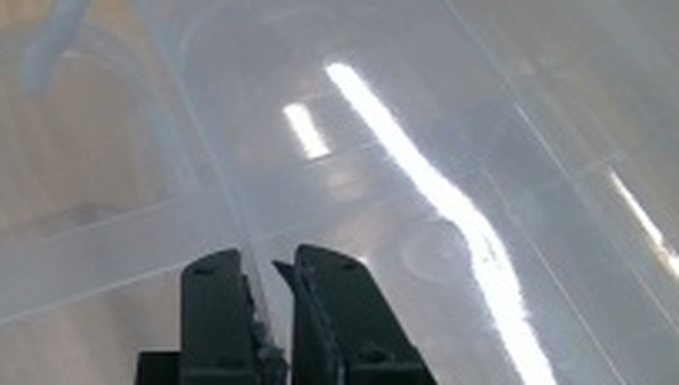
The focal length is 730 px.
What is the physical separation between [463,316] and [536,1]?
18.7 centimetres

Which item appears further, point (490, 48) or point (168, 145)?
point (490, 48)

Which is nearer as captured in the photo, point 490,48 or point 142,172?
point 142,172

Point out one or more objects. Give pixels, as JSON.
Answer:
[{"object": "clear bin", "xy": [436, 145]}]

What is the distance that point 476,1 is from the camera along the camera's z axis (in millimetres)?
406

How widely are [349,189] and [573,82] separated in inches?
4.96

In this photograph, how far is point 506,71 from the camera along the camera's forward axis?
0.380 metres

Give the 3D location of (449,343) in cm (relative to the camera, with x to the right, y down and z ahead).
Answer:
(4.3, 6.1, 29.8)

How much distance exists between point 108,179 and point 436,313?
0.157 meters

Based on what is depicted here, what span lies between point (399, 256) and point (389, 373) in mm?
240

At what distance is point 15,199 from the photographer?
31.7 cm

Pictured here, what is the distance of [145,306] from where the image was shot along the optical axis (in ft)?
0.964

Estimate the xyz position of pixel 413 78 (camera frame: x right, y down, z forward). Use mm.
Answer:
(34, -55, 373)

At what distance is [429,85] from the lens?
1.220 feet

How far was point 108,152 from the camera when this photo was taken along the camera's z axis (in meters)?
0.335

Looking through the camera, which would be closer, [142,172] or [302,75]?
[142,172]

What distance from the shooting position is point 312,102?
0.359m

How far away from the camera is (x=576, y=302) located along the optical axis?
0.317 metres
